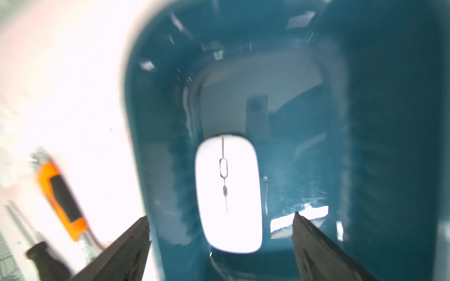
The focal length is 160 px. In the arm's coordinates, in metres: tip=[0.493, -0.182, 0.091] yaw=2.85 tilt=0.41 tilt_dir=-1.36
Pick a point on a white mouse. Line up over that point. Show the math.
White mouse: pixel (229, 194)
Where the gripper would land: (232, 191)
Error right in the image ≈ -0.003 m
Error up in the image ≈ -0.003 m
Image right, in the arm's axes = (cos(yaw), sin(yaw)) = (cos(2.85), sin(2.85)) = (-0.958, 0.287)
Image up, in the arm's axes = (-sin(yaw), cos(yaw)) = (-0.287, -0.958)
Move = error right · image right + error up · image up = -0.003 · (-0.958, 0.287) + (-0.003) · (-0.287, -0.958) = (0.004, 0.002) m
New position = tip + move = (0.493, -0.182) + (0.004, 0.002) = (0.497, -0.180) m
Length of the move = √(0.004² + 0.002²) = 0.004 m
Lined up to begin with (within 0.02 m)? 0.004 < 0.02, so yes
